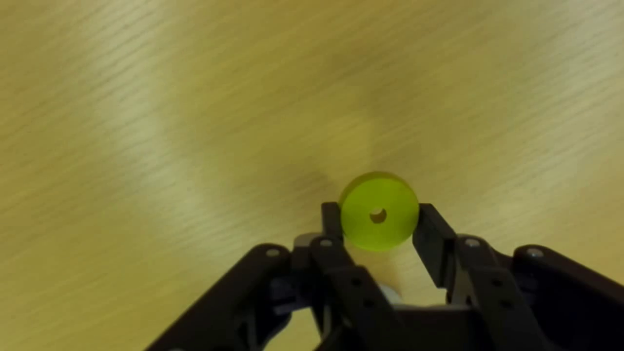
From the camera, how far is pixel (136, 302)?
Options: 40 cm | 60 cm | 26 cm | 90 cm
26 cm
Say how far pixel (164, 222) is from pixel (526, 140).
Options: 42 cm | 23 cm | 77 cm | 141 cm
23 cm
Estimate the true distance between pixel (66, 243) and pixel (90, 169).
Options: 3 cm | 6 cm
6 cm
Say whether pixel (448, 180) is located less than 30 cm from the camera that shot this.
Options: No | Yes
Yes
